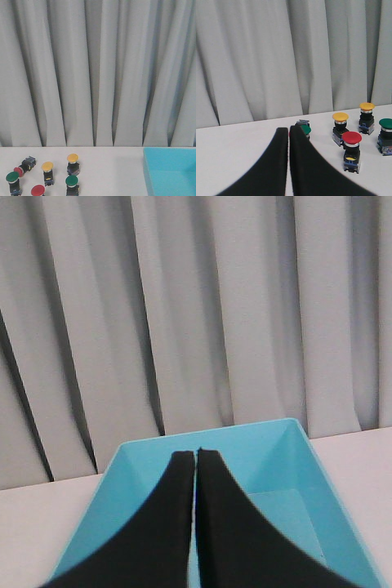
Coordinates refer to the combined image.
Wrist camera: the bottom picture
Q: I need to know: is the point at <195, 503> over 60mm from the camera?
Options: No | Yes
A: Yes
Q: Which is closer to where the photo was taken from, the point at <230, 454> or the point at <53, 328>?
Options: the point at <53, 328> | the point at <230, 454>
A: the point at <230, 454>
Q: Give the depth of the box at pixel <140, 482> relative to the camera.
Options: 2937mm | 965mm | 554mm | 1684mm
A: 554mm
Q: what's the real distance the box at pixel <140, 482> to the point at <135, 526>
Options: 271mm | 493mm
A: 493mm
